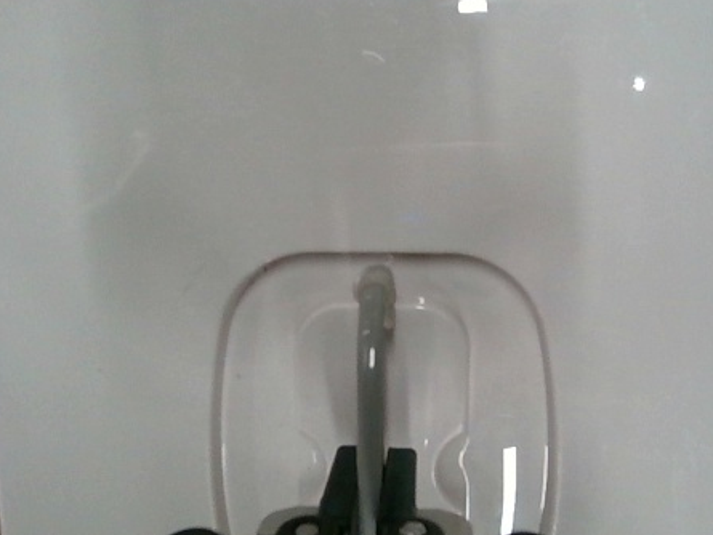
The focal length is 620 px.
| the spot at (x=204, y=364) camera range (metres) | 0.184 |
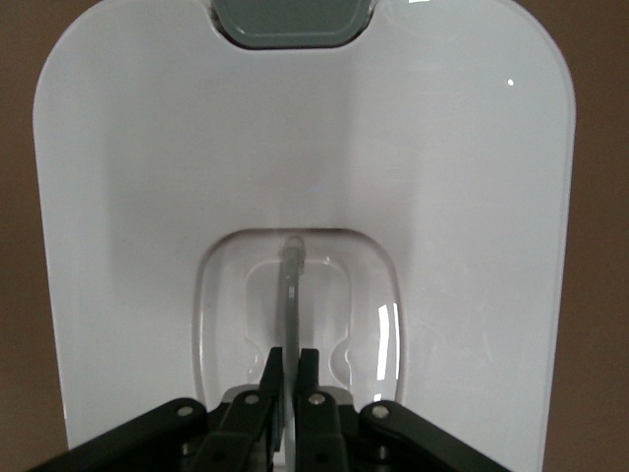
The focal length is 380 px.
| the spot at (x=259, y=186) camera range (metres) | 0.164 |
